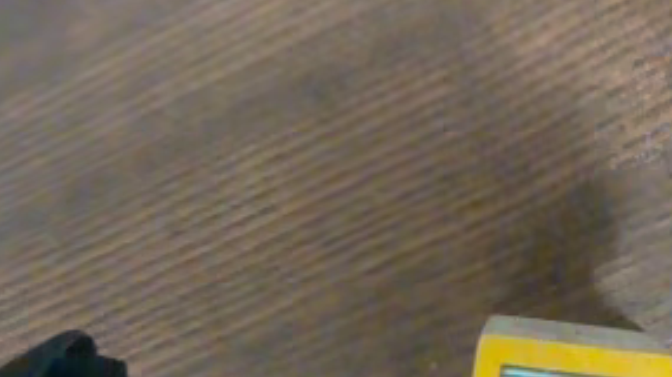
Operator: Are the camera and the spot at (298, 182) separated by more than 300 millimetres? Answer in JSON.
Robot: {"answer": false}
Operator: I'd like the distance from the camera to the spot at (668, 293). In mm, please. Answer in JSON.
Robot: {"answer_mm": 138}
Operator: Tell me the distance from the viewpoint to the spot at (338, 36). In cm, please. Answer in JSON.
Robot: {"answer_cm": 15.6}
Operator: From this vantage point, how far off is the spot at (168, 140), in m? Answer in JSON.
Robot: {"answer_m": 0.163}
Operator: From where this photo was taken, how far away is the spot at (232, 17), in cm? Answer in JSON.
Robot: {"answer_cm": 16.2}
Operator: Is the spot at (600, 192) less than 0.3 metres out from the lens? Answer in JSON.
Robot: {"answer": true}
